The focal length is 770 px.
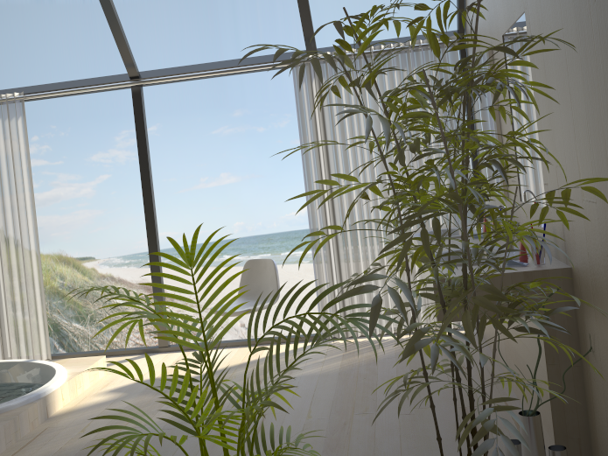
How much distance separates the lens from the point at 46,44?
49.2 ft

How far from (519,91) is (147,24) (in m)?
14.6

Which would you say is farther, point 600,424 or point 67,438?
point 67,438

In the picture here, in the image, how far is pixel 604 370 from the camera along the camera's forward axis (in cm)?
277

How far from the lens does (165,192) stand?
1593 cm

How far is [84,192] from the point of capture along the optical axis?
15409 mm

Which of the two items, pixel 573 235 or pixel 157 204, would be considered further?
pixel 157 204

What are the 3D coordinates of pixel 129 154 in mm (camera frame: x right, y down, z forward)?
(-3574, -1506, 15700)

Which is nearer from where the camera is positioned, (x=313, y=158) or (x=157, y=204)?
(x=313, y=158)

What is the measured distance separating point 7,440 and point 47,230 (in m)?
11.6

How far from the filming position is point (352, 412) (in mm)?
4069

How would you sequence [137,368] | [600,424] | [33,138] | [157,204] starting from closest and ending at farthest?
1. [137,368]
2. [600,424]
3. [33,138]
4. [157,204]

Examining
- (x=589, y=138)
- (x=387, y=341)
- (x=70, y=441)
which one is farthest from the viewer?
(x=387, y=341)

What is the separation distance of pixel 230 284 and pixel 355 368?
37.5ft

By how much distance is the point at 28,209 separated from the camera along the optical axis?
5882 mm

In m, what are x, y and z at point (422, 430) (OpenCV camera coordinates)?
(0.55, 0.94, 3.71)

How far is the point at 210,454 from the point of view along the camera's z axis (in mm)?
3657

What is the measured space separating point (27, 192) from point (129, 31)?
34.5ft

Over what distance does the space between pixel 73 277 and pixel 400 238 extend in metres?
14.4

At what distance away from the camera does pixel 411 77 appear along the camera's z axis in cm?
216

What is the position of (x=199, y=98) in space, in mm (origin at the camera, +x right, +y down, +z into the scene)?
(-2173, -2700, 15940)

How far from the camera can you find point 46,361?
17.4 ft

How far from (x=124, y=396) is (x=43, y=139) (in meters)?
11.3
